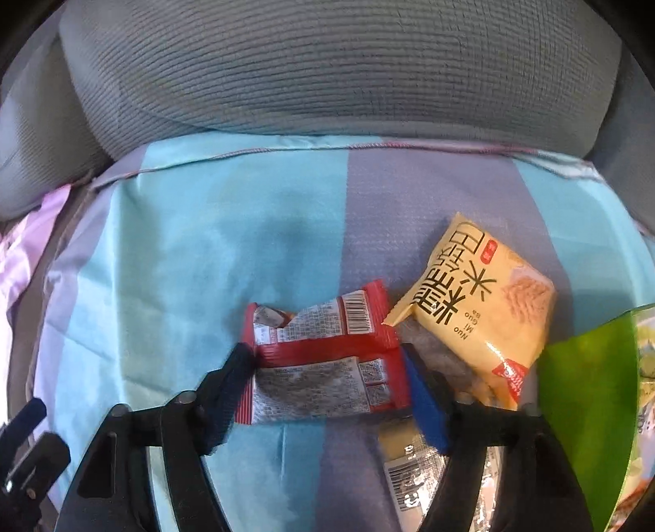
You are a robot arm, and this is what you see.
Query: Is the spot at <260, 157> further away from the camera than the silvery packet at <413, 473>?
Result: Yes
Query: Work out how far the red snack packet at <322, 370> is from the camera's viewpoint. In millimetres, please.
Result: 104 mm
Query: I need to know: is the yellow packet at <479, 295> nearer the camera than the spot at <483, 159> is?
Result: Yes
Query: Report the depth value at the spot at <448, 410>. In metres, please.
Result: 0.063 m
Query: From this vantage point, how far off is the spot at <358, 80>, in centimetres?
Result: 15.3 cm
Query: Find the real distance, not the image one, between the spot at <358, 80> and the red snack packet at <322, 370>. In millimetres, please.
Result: 192 mm
